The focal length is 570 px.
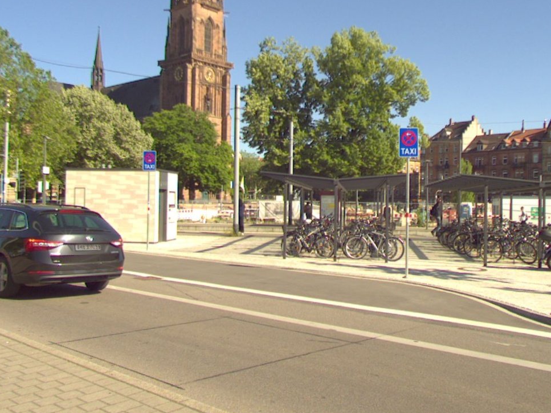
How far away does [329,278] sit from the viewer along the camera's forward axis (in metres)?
12.4

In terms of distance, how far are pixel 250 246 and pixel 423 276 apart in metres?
10.8

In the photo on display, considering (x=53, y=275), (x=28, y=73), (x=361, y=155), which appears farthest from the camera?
(x=28, y=73)

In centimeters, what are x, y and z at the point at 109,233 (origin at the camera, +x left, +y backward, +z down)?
(272, -951, 43)

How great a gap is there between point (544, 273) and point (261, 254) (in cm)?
854

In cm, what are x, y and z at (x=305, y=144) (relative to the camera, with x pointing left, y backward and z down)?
(-309, -5833, -619)

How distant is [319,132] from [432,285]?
47305 mm

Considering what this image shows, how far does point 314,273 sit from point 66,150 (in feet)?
218

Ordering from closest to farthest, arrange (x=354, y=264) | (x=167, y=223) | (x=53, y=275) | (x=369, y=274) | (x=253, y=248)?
(x=53, y=275)
(x=369, y=274)
(x=354, y=264)
(x=253, y=248)
(x=167, y=223)

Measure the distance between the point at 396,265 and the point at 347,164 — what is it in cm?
4369

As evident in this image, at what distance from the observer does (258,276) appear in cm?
1277

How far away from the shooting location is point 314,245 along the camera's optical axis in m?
17.4

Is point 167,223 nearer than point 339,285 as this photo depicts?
No

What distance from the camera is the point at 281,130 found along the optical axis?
201 feet

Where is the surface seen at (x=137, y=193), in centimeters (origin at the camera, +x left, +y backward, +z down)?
(536, -2236, -47)

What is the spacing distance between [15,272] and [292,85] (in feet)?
204

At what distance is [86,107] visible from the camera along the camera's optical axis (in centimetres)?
7294

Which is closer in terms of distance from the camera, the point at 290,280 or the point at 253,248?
the point at 290,280

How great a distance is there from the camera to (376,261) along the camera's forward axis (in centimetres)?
1697

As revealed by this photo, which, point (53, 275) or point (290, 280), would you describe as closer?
point (53, 275)

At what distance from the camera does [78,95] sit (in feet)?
241

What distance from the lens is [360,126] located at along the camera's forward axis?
56.8m

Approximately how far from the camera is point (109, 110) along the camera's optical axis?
7386 cm
